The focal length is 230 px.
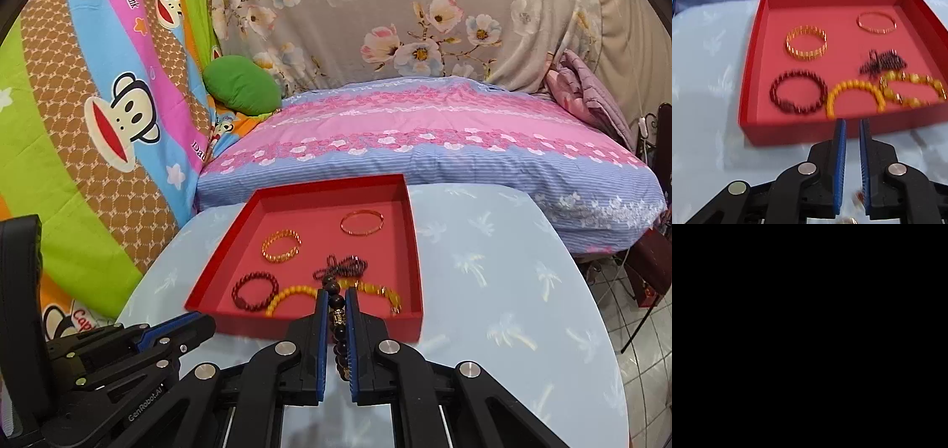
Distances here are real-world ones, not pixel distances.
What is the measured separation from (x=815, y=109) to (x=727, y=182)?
0.384 feet

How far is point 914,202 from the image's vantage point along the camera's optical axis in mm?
64

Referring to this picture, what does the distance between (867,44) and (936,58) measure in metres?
0.099

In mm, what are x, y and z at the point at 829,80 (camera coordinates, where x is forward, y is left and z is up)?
(262, -23, 36)

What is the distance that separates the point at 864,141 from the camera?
0.100 metres

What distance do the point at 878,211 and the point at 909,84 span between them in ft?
0.706

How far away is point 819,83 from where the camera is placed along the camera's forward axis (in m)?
0.256

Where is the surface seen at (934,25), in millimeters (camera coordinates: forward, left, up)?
(258, -166, 113)

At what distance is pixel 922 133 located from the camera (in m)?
0.218

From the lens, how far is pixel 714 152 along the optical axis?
22.0 cm

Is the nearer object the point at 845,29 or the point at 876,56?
the point at 876,56

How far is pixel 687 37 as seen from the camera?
321mm

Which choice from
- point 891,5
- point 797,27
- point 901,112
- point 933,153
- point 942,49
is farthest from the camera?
point 891,5

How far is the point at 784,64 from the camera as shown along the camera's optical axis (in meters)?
0.280

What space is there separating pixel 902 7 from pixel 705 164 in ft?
1.225

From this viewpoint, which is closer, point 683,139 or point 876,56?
point 683,139

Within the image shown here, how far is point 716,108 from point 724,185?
91 millimetres

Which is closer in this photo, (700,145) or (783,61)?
(700,145)

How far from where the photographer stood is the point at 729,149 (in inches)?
8.73

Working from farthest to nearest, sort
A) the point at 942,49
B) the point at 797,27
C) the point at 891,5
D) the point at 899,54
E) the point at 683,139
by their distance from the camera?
the point at 891,5 → the point at 797,27 → the point at 899,54 → the point at 942,49 → the point at 683,139

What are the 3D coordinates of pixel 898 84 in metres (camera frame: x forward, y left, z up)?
(0.253, -0.104, 0.031)

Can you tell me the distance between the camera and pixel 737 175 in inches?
8.17

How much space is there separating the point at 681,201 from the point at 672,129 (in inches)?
3.31
